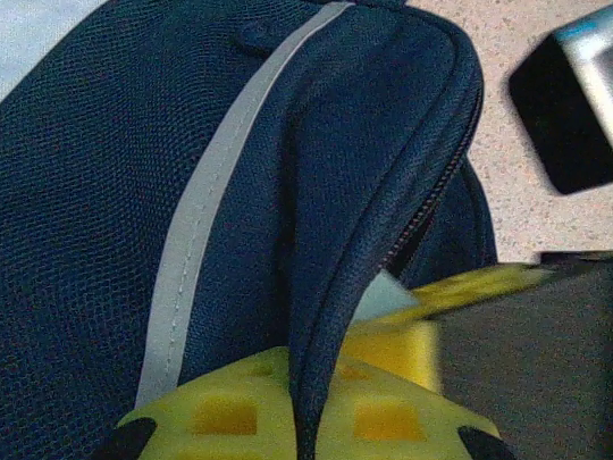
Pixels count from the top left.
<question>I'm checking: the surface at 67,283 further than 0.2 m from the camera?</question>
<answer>No.</answer>
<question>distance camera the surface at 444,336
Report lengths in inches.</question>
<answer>3.4</answer>
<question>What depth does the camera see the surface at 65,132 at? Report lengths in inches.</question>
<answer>4.9</answer>
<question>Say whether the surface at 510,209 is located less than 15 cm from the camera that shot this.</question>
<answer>No.</answer>
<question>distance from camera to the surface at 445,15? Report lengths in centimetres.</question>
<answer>32.1</answer>
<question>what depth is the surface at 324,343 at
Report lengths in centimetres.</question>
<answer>7.0</answer>
